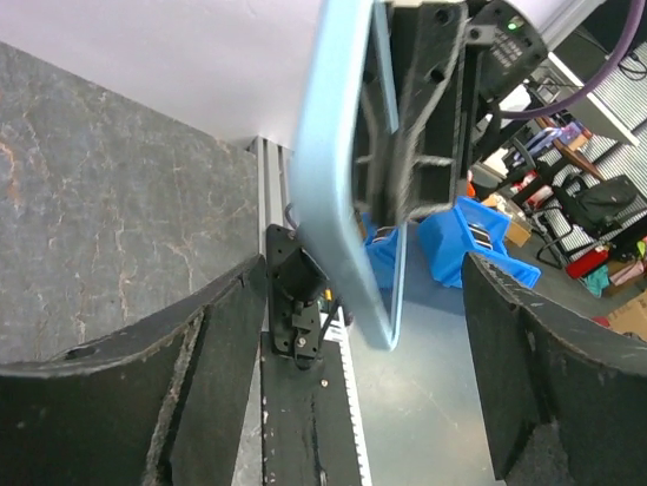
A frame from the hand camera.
- Give the lateral move that would center the gripper on the phone seen at (339, 168). Answer in meters.
- left 0.004 m
